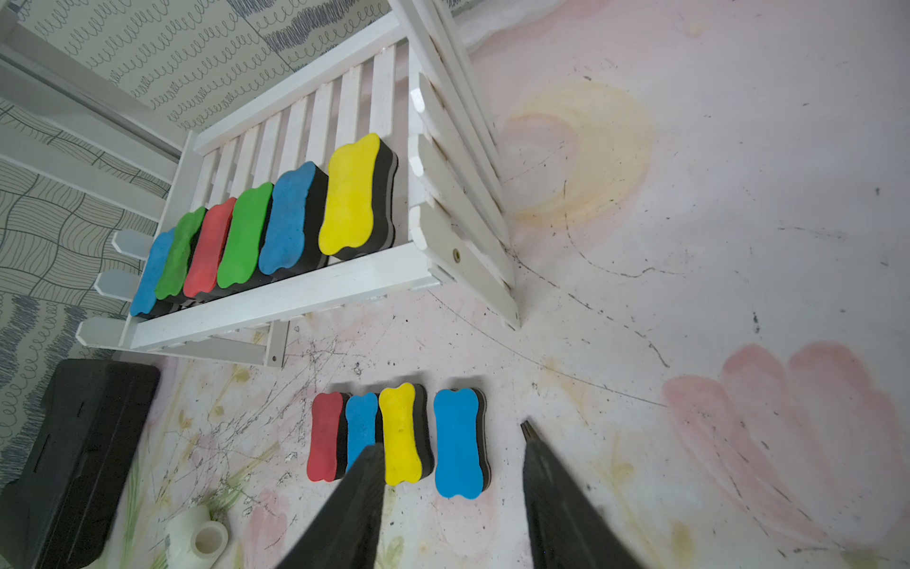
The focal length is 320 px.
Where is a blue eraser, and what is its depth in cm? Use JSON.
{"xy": [462, 471], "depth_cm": 23.4}
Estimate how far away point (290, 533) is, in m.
0.30
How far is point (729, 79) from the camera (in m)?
0.26
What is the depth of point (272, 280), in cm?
20.6
